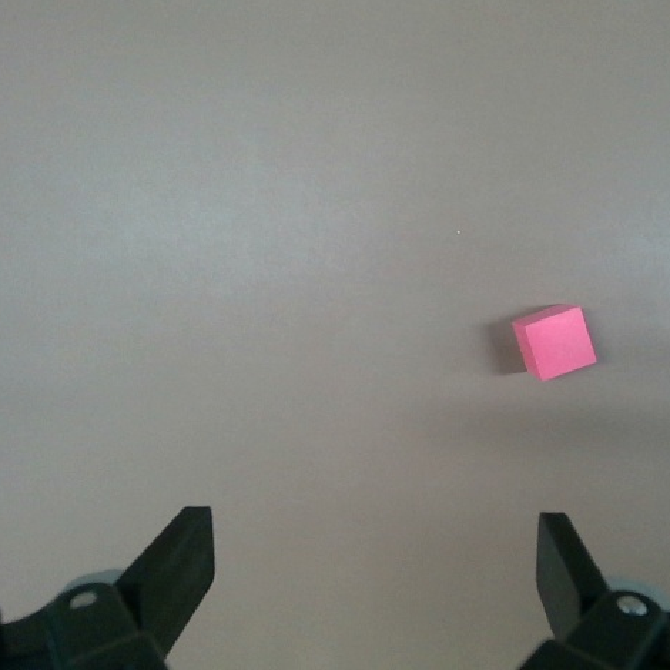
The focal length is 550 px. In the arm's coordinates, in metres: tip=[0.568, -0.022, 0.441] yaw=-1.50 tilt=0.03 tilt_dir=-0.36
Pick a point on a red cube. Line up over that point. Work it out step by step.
Red cube: pixel (553, 341)
Spot straight below the gripper: (396, 367)
Gap right in the image ≈ 0.156 m
Gap up in the image ≈ 0.029 m
Image right, in the arm's axes = (cos(yaw), sin(yaw)) = (cos(-1.50), sin(-1.50)) = (0.071, -0.997)
Image up, in the arm's axes = (-sin(yaw), cos(yaw)) = (0.997, 0.071)
Move = gap right * image right + gap up * image up = 0.156 * (0.071, -0.997) + 0.029 * (0.997, 0.071) = (0.040, -0.153) m
Goal = tip + move = (0.568, -0.022) + (0.040, -0.153) = (0.608, -0.175) m
Distance to move = sqrt(0.040^2 + (-0.153)^2) = 0.158 m
Lined up before moving (within 0.02 m)? 0.158 >= 0.02, so no
